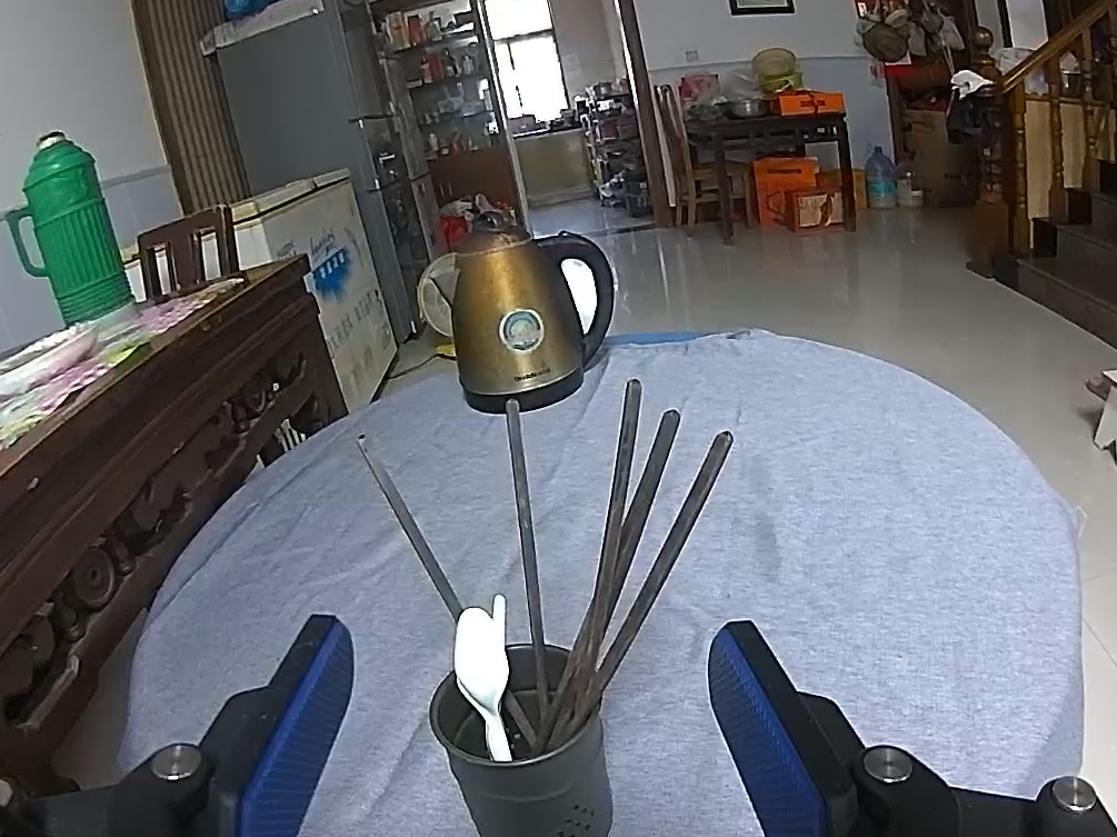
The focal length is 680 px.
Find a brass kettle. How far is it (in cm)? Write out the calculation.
Position in the image: (522, 348)
Opposite edges: (524, 409), (536, 239)
Apparent size = √((536 - 524)² + (409 - 239)²) = 170 px
Real size ≈ 21.1 cm
Distance from the camera = focal length · real size / apparent size = 680 · 21.1 / 170 = 84.4 cm
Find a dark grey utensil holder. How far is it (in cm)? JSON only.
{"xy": [541, 814], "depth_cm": 27.8}
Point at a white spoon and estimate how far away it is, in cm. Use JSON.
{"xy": [479, 648], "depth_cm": 31.5}
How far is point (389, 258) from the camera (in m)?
3.187
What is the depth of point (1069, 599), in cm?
35.4
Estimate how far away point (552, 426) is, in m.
0.779
